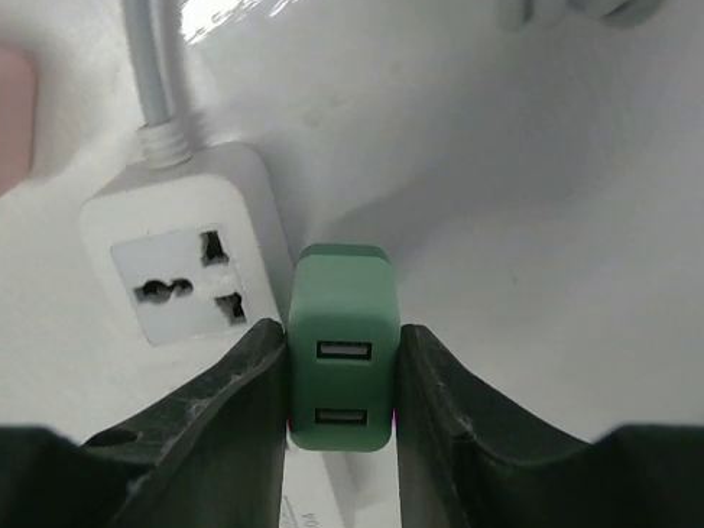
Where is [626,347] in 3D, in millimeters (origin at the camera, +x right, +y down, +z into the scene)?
(100, 31, 205)

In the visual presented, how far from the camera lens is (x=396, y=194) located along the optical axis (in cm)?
18.1

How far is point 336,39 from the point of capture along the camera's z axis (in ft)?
0.533

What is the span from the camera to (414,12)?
0.523ft

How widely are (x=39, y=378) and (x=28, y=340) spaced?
0.017 m

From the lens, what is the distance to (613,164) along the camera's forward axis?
177 mm

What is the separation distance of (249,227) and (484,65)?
8.3cm

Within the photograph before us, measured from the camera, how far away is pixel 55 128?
6.81 inches

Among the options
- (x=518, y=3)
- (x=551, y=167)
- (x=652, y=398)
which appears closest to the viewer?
(x=518, y=3)

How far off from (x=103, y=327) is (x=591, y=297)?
17.3cm

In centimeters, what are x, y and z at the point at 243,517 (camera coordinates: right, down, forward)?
(-1.8, 4.1, 9.1)

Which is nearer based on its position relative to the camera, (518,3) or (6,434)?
(6,434)

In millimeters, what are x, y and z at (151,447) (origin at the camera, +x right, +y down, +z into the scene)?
(-24, 22, 68)

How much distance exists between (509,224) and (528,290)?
0.026 metres

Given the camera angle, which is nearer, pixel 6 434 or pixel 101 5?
pixel 6 434

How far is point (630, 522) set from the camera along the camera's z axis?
0.036m

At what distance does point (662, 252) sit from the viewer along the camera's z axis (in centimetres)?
18.9

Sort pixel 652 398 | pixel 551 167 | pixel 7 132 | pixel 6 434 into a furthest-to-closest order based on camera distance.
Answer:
1. pixel 652 398
2. pixel 551 167
3. pixel 7 132
4. pixel 6 434

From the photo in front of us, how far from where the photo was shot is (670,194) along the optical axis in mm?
181

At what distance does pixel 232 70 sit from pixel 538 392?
0.156 meters

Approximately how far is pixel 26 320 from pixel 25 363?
0.019 meters

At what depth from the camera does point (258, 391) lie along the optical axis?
101 mm
